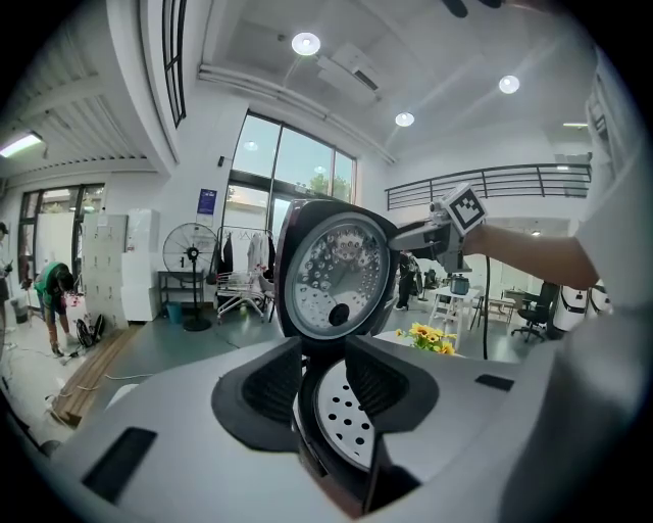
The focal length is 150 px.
In camera coordinates, point (198, 227) has a depth of 7 feet.
Relative to the camera, point (321, 186) sits at a depth of 13 feet.
Comparing how far point (408, 156) and point (316, 300) are from the camera, the farther is point (408, 156).
Point (408, 156) lies at a distance from point (198, 227) of about 21 feet.
